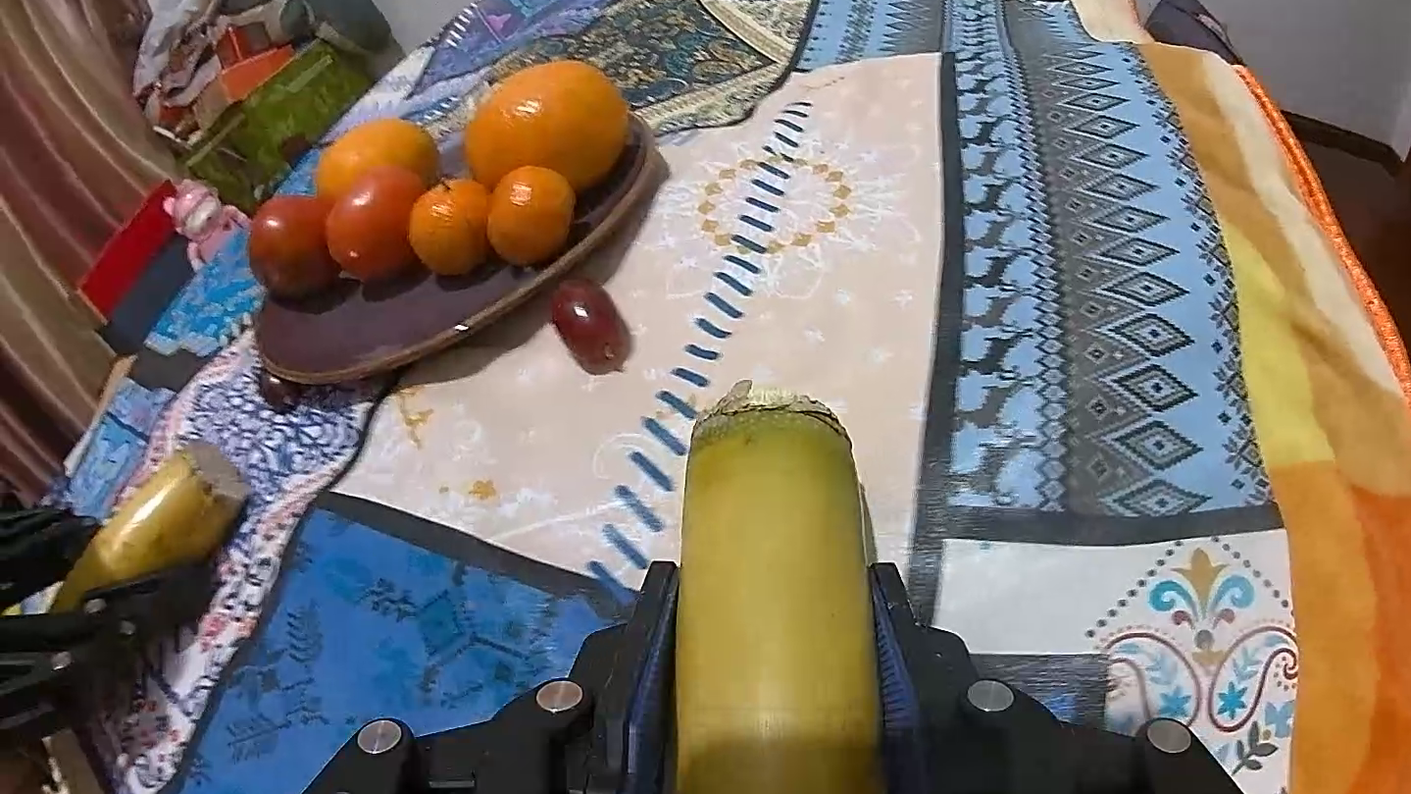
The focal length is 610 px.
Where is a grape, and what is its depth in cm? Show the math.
Pixel: (585, 318)
Edge pixels: (563, 340), (617, 310)
Apparent span = sqrt((617 - 563)^2 + (340 - 310)^2) = 62 px
Actual span: about 1.8 cm
Depth = focal length * actual span / apparent span = 610 * 1.8 / 62 = 17.7 cm
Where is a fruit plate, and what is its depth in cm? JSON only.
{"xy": [351, 332], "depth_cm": 19.9}
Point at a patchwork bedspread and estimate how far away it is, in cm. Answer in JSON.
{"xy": [1097, 336], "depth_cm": 14.0}
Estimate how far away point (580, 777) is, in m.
0.07
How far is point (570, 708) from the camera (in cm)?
7.4
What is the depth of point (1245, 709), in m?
0.09
